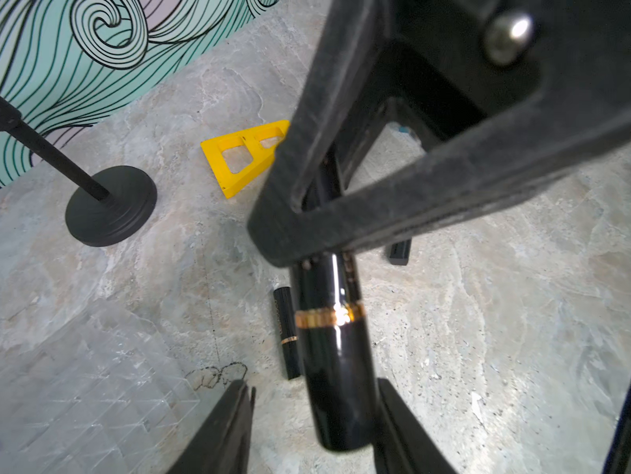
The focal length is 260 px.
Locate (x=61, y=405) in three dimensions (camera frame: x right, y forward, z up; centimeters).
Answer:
(-24.1, 24.2, -14.9)

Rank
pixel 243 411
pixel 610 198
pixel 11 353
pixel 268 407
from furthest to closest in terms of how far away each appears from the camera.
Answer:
pixel 610 198 > pixel 11 353 > pixel 268 407 > pixel 243 411

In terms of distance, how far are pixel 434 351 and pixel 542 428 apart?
9.2 centimetres

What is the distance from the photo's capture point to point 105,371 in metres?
0.25

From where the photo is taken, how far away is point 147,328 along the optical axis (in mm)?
272

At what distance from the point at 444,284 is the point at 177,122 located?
438mm

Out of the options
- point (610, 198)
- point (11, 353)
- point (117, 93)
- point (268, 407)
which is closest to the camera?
point (268, 407)

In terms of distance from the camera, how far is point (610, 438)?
211 millimetres

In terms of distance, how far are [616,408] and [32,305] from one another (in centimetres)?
57.4

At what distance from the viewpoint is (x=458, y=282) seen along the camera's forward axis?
0.28 meters

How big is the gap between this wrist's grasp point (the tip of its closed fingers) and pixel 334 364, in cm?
3.2

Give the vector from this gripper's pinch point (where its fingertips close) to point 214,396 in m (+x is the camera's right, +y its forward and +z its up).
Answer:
(-0.090, 0.144, -0.085)

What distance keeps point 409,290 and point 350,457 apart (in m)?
0.15

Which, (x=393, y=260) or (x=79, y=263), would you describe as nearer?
(x=393, y=260)

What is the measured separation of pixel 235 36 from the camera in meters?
0.53

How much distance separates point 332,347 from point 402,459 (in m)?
0.03

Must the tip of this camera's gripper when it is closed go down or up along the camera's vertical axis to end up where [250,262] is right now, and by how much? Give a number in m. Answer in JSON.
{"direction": "up", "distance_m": 0.024}

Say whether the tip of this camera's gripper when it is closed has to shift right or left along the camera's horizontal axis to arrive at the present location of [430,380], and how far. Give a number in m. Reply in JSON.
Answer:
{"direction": "right", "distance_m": 0.104}

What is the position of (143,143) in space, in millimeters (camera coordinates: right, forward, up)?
(-265, 404, 134)

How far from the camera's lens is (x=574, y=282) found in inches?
10.60

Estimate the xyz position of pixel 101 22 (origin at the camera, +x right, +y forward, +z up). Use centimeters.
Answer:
(-33.3, 40.9, 31.1)

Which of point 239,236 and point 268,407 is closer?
point 268,407

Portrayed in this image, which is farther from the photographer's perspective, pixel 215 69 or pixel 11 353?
pixel 215 69

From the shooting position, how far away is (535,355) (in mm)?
241

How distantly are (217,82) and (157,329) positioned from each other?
391mm

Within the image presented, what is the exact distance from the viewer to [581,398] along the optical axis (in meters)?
0.22

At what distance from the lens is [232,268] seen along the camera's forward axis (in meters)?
0.30
